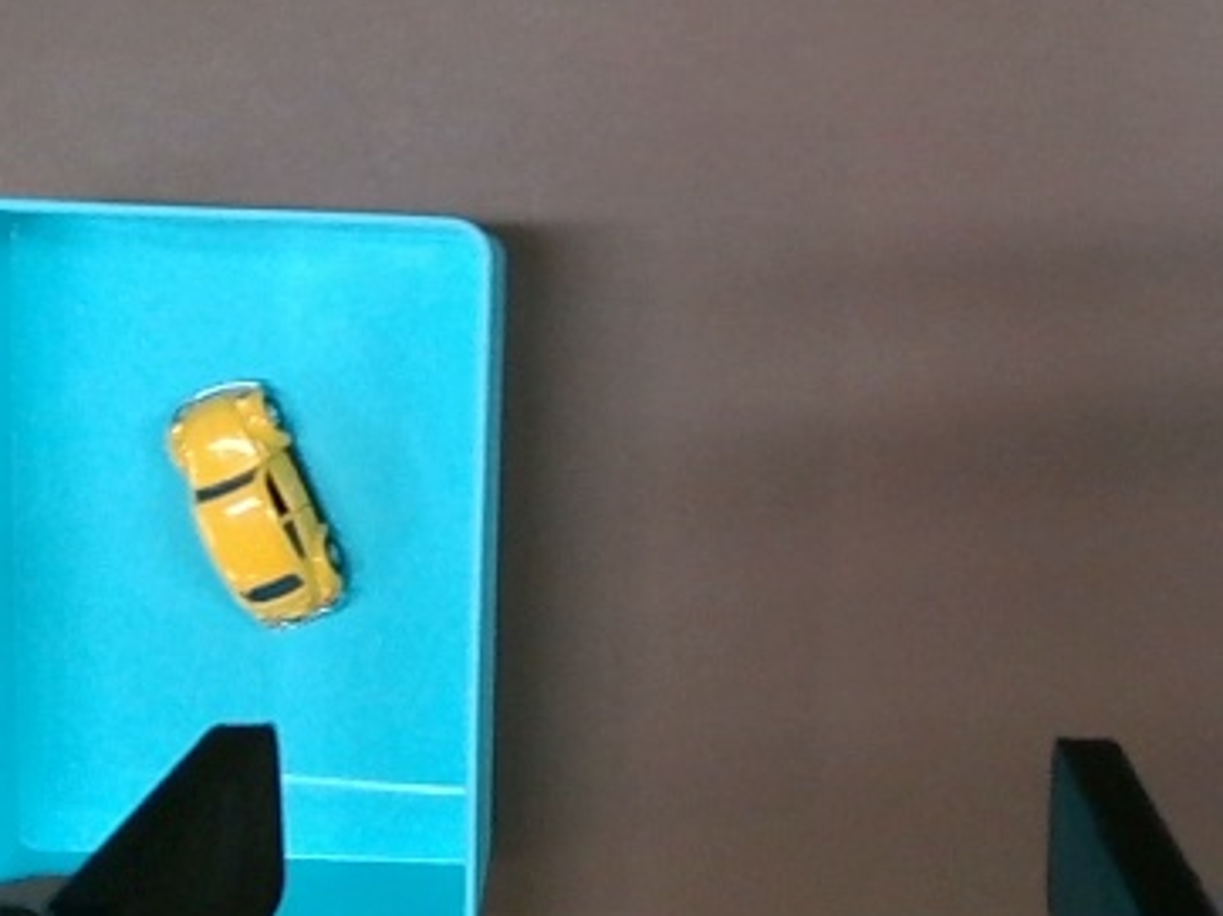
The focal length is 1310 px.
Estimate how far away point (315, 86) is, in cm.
58.3
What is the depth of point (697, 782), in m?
0.620
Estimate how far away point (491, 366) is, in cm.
52.6
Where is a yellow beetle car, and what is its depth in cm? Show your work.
Position in the image: (271, 542)
Edges: (206, 389), (302, 620)
Size in pixels = sqrt((302 - 206)**2 + (620 - 389)**2) = 250 px
Real size ~ 11.0 cm
Depth = focal length * real size / size in pixels = 1310 * 11.0 / 250 = 57.6 cm
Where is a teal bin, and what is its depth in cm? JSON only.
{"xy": [52, 640], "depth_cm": 60.2}
